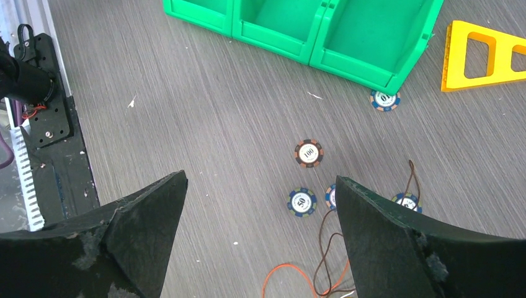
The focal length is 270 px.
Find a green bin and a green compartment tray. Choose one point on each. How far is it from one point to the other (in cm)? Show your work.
Green bin: pixel (375, 34), depth ≈ 38.6 cm
Green compartment tray: pixel (358, 38), depth ≈ 38.9 cm
Gap in the image plane ≈ 2.4 cm
Depth gap = 38.9 - 38.6 = 0.3 cm
Distance = sqrt(gap in the image plane^2 + depth gap^2) = sqrt(2.4^2 + 0.3^2) = 2.4 cm
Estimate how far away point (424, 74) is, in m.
0.372
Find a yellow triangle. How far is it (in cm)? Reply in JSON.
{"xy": [505, 43], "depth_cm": 34.6}
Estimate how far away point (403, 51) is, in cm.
35.6
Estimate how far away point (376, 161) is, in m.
0.367
